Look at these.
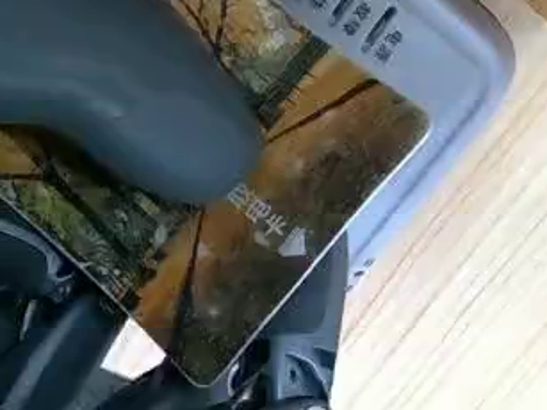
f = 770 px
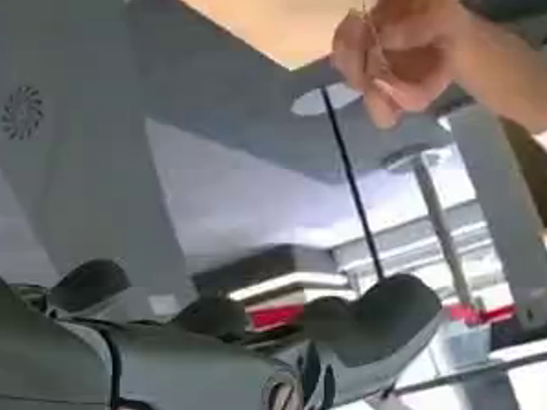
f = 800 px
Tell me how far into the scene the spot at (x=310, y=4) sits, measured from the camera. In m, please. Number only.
0.626
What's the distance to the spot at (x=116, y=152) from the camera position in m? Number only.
1.282
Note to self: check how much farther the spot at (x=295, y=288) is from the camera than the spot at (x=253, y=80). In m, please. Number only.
2.645
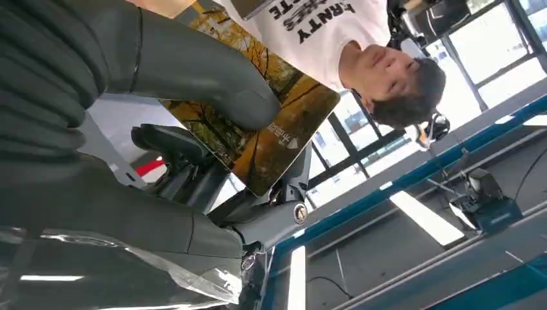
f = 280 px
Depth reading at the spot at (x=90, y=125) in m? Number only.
1.154
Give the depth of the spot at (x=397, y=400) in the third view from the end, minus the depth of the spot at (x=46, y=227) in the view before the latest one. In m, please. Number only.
-0.962
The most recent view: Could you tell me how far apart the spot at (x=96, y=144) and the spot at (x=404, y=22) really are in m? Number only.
2.000
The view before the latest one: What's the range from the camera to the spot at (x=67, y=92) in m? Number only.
1.259
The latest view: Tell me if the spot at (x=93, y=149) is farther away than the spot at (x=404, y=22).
No.
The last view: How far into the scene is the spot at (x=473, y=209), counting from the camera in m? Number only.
1.864
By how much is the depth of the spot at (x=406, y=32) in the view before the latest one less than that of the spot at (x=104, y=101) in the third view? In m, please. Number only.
1.972
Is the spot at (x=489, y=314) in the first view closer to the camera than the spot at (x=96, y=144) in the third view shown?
Yes.
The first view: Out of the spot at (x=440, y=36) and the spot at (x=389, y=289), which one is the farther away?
spot at (x=389, y=289)
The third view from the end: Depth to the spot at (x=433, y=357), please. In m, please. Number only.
0.212
